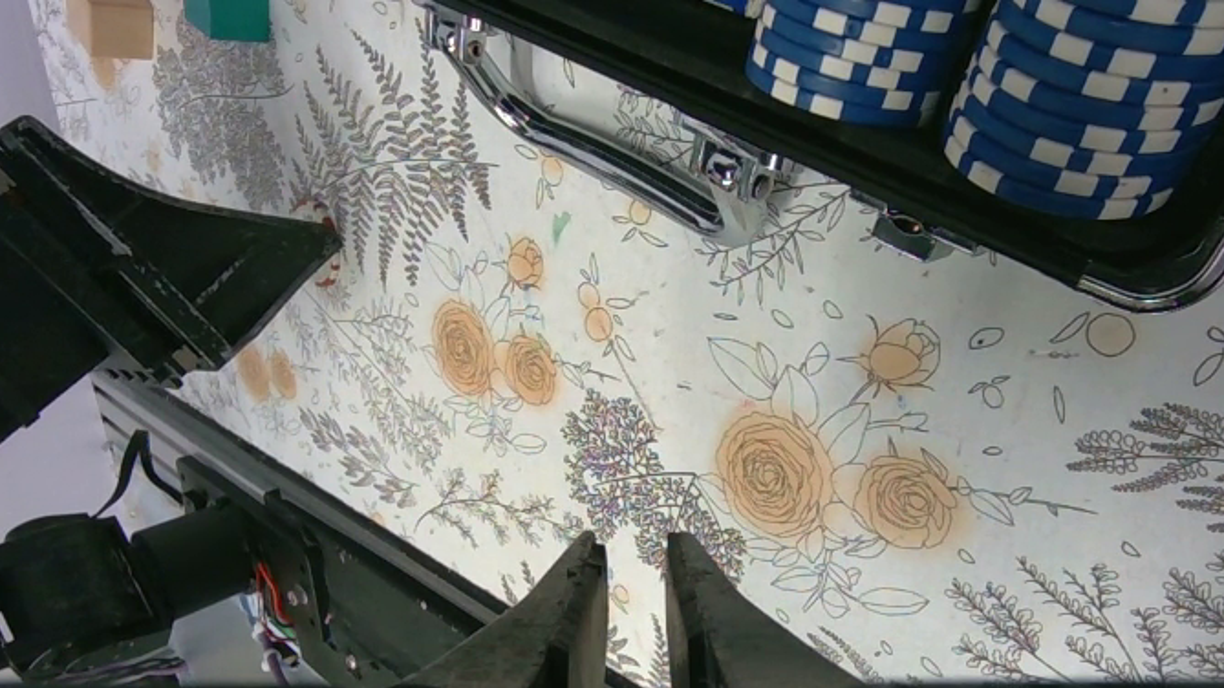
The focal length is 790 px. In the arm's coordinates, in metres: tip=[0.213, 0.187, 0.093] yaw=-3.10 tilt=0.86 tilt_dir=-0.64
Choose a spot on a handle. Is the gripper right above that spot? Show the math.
Handle: at (727, 205)
Going straight down, the gripper lands at: (863, 422)
Error right in the picture ≈ -0.029 m
Error up in the picture ≈ 0.055 m
Picture right, in the arm's axes = (cos(yaw), sin(yaw)) = (cos(-3.10), sin(-3.10)) = (-0.999, -0.042)
Picture up, in the arm's axes = (-sin(yaw), cos(yaw)) = (0.042, -0.999)
Move = error right × picture right + error up × picture up = -0.029 × (-0.999, -0.042) + 0.055 × (0.042, -0.999) = (0.031, -0.054) m
Target = tip + move = (0.213, 0.187) + (0.031, -0.054) = (0.244, 0.133) m
Length of the move = √(0.031² + (-0.054)²) = 0.062 m
Lined up (within 0.02 m)? 0.062 ≥ 0.02, so no
